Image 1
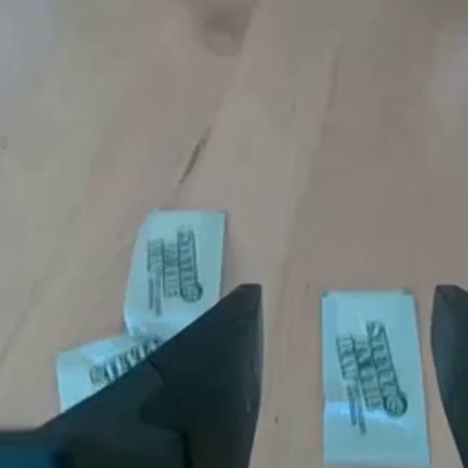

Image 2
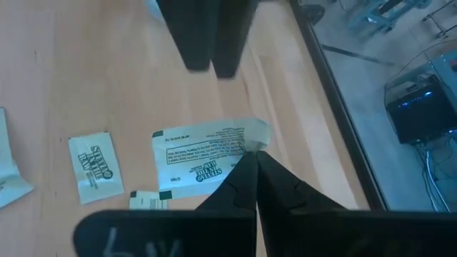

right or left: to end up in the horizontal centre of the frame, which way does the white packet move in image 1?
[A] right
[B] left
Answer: B
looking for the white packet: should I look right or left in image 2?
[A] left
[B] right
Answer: A
